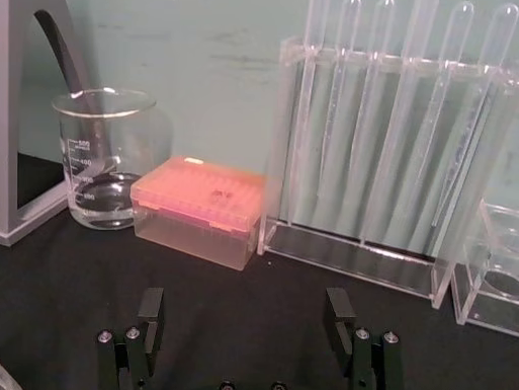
Let me know whether the pink tip box exceeds 8cm in width. Yep.
Find the distance between the pink tip box and the camera. Roughly 34.2cm.
